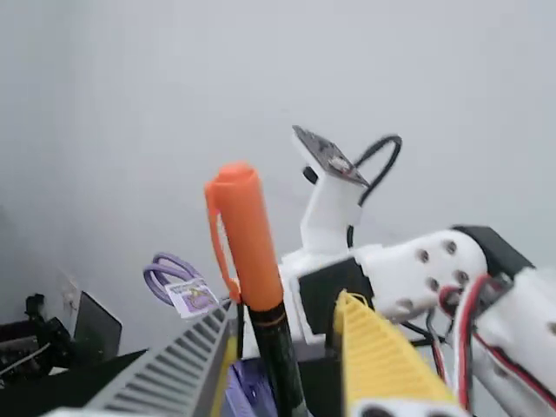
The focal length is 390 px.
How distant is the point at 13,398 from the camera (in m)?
0.42

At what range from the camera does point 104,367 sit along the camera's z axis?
1.587ft
